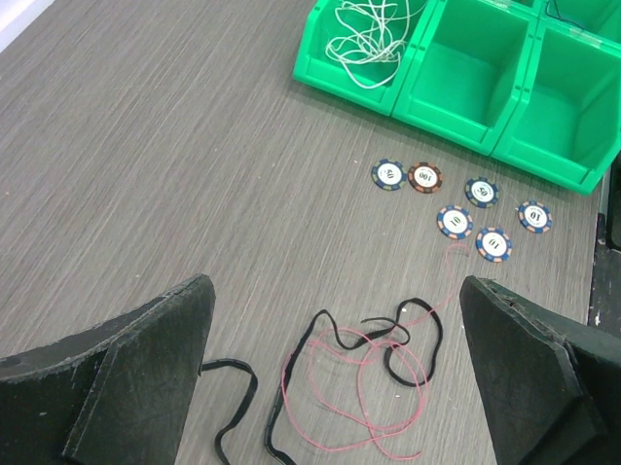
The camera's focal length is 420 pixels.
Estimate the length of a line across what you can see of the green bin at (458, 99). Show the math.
Actual size ≈ 12.1 cm
Edges: (418, 46), (521, 89)
Apparent size = √((521 - 418)² + (89 - 46)²) = 112 px
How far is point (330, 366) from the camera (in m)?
0.39
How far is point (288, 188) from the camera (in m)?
0.45
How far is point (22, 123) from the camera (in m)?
0.44
